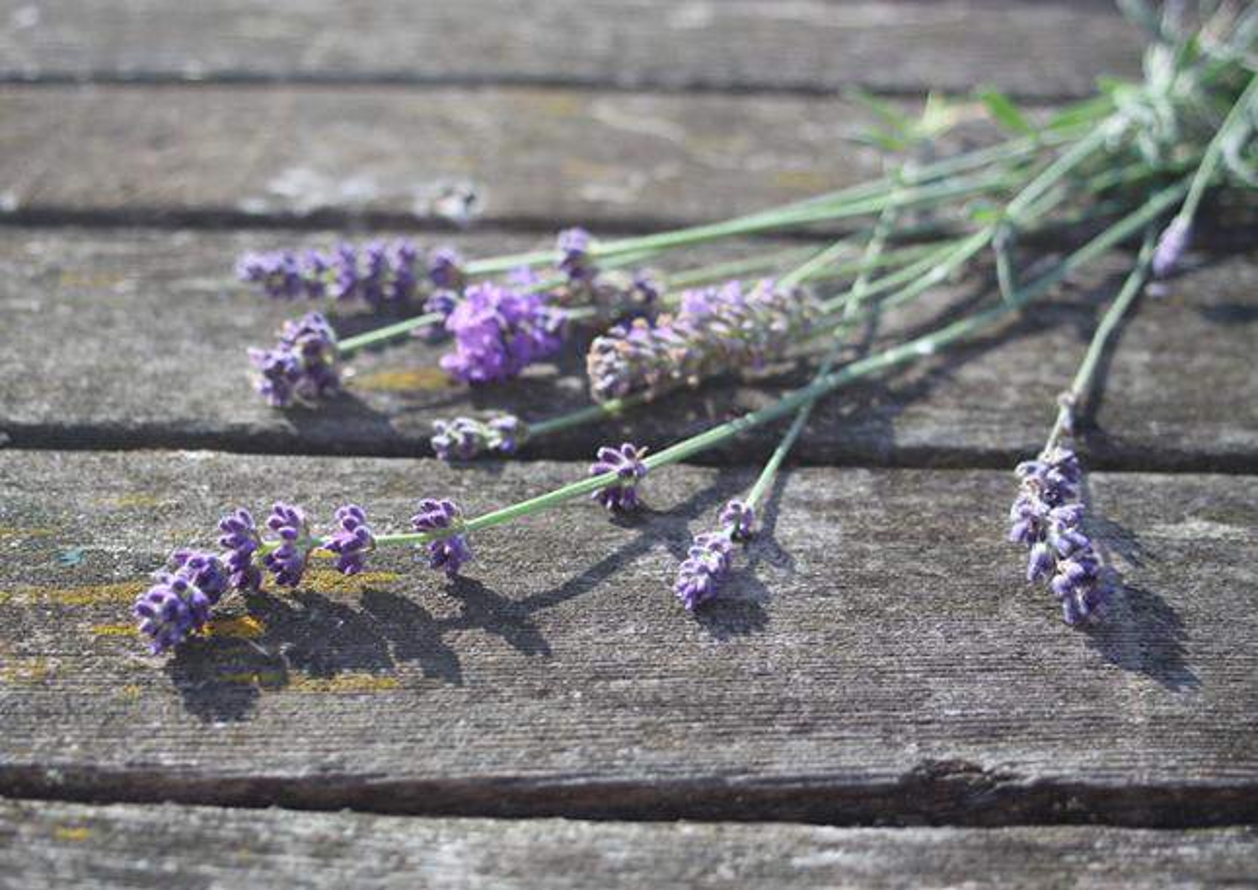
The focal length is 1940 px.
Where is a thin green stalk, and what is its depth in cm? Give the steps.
Location: (1103, 339)
Endpoints: (1046, 450), (1151, 228)
Span in pixels = sqrt((1151 - 1046)^2 + (450 - 228)^2) = 246 px
Real span: about 4.9 cm
Depth = focal length * real span / span in pixels = 1940 * 4.9 / 246 = 38.6 cm
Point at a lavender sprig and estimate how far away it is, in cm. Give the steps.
Location: (698, 339)
Endpoints: (591, 374), (814, 302)
Span in pixels = sqrt((814 - 591)^2 + (374 - 302)^2) = 234 px
Real span: about 4.4 cm
Depth = focal length * real span / span in pixels = 1940 * 4.4 / 234 = 36.5 cm
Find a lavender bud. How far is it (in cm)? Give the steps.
Location: (443, 546)
Endpoints: (431, 499), (456, 575)
Span in pixels = sqrt((456 - 431)^2 + (575 - 499)^2) = 80 px
Real span: about 1.3 cm
Depth = focal length * real span / span in pixels = 1940 * 1.3 / 80 = 31.5 cm
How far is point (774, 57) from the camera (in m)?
0.508
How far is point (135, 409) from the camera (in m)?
0.358
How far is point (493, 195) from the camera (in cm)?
43.5
